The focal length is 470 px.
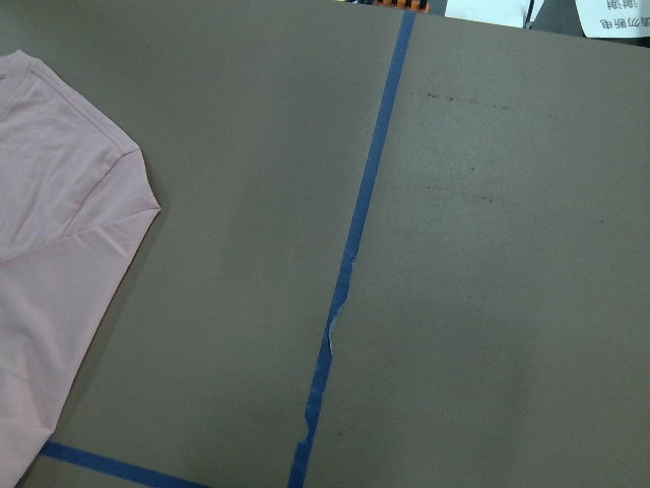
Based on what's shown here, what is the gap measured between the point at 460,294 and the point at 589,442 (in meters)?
0.125

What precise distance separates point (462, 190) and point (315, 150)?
4.69 inches

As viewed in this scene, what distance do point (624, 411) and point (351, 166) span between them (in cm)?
25.5

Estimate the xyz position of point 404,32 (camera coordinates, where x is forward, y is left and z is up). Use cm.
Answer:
(40.2, -6.7, 18.0)

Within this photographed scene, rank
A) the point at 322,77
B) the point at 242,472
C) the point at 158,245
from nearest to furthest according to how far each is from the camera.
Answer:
the point at 242,472, the point at 158,245, the point at 322,77

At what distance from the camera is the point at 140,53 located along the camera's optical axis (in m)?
0.411

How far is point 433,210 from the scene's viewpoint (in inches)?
14.03

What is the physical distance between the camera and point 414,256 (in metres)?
0.347

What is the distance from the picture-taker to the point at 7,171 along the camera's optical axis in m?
0.385

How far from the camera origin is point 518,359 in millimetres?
324

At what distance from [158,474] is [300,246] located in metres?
0.183

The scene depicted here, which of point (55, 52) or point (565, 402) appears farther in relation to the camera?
point (55, 52)

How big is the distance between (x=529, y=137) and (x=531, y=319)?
14.3 centimetres

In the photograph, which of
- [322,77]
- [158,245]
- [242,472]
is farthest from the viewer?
[322,77]

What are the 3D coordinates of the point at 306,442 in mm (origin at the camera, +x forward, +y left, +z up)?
(316, 13, -135)

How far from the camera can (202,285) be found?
1.148 ft

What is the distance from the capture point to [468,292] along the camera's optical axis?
0.338 metres

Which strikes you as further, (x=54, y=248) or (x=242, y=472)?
(x=54, y=248)

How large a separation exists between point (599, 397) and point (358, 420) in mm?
163

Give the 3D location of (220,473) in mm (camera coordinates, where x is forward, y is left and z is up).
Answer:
(313, 70, -154)

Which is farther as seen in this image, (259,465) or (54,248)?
(54,248)

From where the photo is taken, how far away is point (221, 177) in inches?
14.72

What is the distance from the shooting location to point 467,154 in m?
0.368
